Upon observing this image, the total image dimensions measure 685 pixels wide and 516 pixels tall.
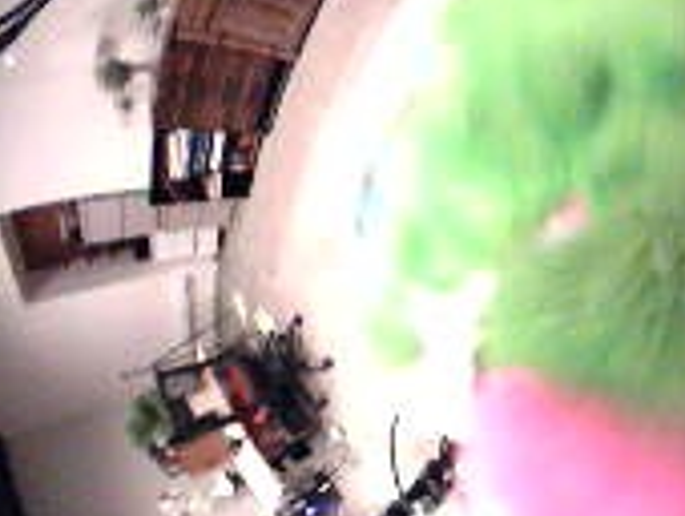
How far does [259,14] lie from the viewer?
1.552m

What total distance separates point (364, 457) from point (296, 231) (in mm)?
1718

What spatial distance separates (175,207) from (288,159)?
1.154 metres

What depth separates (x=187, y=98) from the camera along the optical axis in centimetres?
178.6

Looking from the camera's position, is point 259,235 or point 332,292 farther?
point 259,235

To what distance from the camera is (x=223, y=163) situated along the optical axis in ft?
8.047

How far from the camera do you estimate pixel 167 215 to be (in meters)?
2.523

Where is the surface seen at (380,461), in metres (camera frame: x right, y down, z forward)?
(0.184, 1.443, 1.922)

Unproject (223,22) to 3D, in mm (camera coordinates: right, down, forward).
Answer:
(-786, -1314, 1496)

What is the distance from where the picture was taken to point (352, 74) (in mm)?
1472

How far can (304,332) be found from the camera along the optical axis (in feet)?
7.575

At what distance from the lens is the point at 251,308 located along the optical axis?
10.125ft

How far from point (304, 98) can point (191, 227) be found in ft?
5.192

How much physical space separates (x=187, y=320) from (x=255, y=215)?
1826 millimetres

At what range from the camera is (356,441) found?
2087mm

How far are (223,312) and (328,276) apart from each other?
2.475m

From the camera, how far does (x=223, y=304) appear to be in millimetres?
3797

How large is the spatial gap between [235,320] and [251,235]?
1.248m

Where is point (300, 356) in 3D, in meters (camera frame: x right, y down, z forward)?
(-0.364, 0.781, 2.454)
